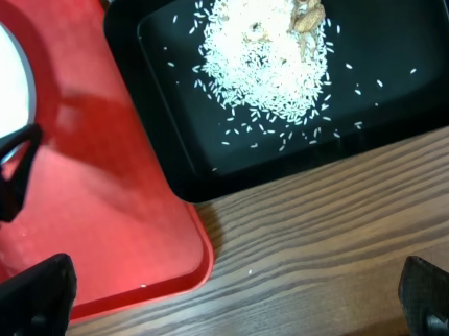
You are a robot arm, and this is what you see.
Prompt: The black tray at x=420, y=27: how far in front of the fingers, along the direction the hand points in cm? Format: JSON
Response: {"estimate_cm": 20.9}

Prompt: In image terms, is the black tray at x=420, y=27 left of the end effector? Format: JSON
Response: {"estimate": false}

